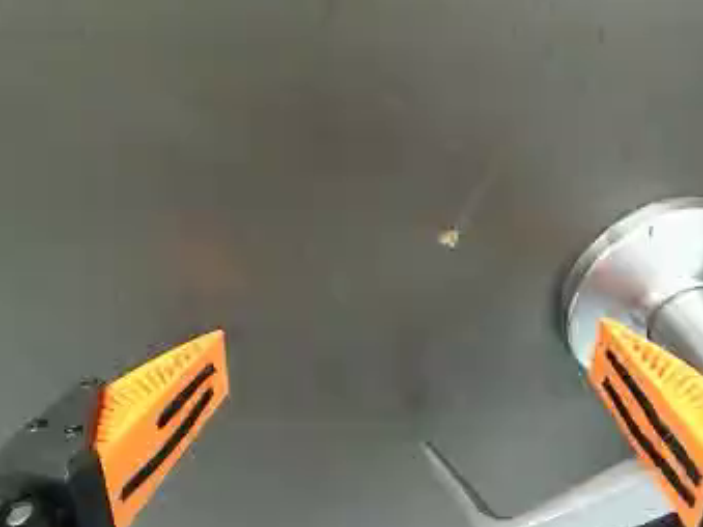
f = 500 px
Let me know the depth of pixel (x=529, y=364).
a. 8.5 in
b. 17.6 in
a
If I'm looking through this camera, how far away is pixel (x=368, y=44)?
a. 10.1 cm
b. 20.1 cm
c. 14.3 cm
c
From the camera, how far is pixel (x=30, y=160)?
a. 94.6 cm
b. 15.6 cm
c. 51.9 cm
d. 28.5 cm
b
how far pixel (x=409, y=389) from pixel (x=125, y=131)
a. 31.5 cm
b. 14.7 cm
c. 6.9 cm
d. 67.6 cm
b
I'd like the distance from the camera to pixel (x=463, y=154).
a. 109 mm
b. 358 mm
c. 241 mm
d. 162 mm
d
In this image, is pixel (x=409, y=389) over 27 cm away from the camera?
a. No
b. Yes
a
